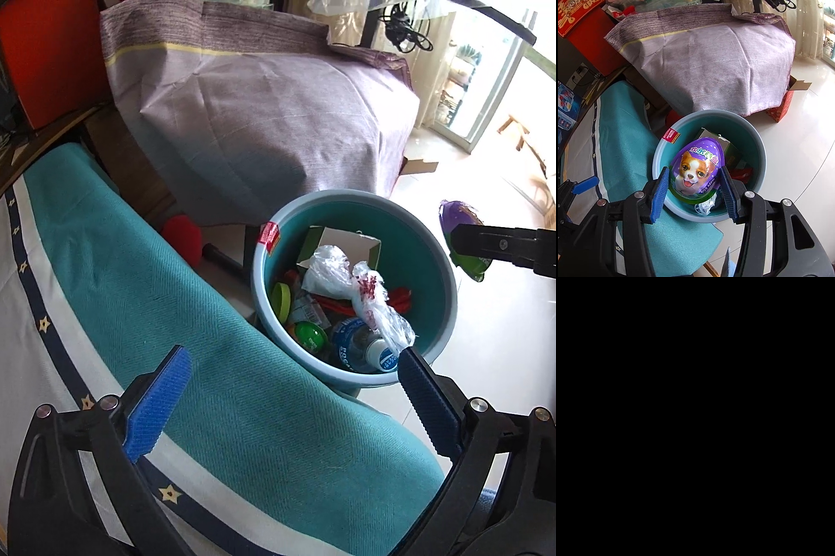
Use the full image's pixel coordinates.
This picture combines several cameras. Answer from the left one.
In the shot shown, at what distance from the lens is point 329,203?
1.034ft

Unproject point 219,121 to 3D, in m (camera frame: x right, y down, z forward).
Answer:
(-0.086, -0.222, 0.320)

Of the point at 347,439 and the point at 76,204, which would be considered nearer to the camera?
the point at 347,439

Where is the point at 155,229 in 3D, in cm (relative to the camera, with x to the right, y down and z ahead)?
(-32.7, -13.1, 64.0)

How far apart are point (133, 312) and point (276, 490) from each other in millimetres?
163

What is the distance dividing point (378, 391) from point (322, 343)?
1.370 feet

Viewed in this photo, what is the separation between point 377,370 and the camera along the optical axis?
9.65 inches

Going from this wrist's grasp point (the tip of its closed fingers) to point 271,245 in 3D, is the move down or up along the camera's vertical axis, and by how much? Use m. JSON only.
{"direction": "up", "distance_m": 0.070}

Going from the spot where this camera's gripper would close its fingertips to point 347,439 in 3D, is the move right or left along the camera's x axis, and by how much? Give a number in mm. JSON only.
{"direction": "right", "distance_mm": 38}

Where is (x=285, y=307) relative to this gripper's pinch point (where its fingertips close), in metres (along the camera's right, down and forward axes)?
(0.001, 0.001, 0.185)

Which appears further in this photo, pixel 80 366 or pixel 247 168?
pixel 247 168

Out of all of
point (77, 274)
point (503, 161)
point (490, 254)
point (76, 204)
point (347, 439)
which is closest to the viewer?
point (490, 254)

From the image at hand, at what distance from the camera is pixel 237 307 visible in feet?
2.246

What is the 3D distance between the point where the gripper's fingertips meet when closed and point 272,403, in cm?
5.5

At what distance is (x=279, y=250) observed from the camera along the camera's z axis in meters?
0.323

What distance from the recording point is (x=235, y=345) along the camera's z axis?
0.566 ft

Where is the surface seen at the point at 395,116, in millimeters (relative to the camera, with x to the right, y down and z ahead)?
(213, -301, 386)

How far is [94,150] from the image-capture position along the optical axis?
1.239 feet

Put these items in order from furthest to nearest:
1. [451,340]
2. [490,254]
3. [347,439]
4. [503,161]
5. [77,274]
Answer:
1. [503,161]
2. [451,340]
3. [77,274]
4. [347,439]
5. [490,254]

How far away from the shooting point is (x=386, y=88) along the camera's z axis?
0.395m

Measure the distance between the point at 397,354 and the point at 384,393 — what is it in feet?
1.521

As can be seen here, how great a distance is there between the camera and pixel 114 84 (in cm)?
28.3

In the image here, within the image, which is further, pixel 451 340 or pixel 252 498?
pixel 451 340

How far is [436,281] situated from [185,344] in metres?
0.284

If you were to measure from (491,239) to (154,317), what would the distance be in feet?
0.734

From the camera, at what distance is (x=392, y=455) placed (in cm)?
14.8

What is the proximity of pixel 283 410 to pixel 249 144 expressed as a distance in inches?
12.11
